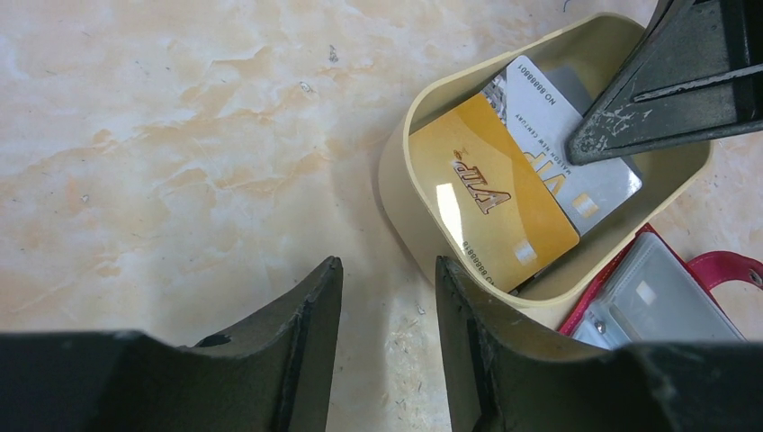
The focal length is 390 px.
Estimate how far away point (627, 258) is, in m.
0.213
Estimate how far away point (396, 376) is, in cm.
16.3
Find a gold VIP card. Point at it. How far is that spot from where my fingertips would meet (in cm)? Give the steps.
Where the fingertips would meet: pixel (387, 266), depth ≈ 14.9 cm
Gold VIP card: pixel (497, 209), depth ≈ 18.6 cm
Ahead = object depth - fingertip depth = 18.6 - 14.9 = 3.7 cm
Right of the fingertips ≈ 5.2 cm
Down from the fingertips ≈ -2.3 cm
Distance = √(ahead² + right² + down²) = √(3.7² + 5.2² + (-2.3)²) = 6.8 cm
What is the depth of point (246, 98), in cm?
17.7
